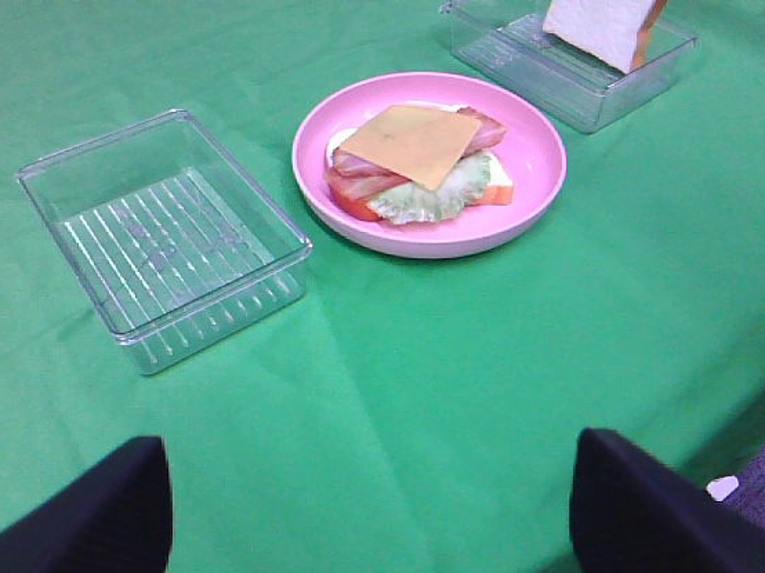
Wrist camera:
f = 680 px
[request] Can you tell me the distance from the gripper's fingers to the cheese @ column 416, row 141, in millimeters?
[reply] About 436mm.
